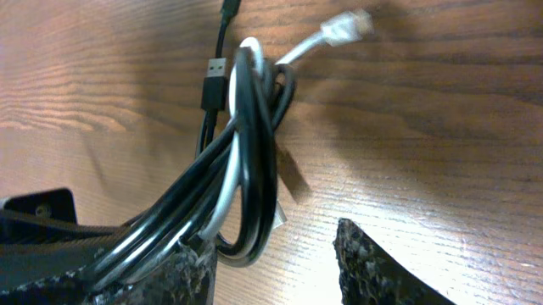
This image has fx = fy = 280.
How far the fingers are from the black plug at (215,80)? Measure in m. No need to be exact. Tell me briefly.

0.13 m.

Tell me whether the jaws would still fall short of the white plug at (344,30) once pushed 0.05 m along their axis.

yes

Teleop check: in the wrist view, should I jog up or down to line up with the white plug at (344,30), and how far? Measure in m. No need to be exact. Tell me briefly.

Approximately 0.07 m up.

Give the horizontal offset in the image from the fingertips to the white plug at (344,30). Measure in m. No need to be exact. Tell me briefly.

0.04 m to the right, approximately.

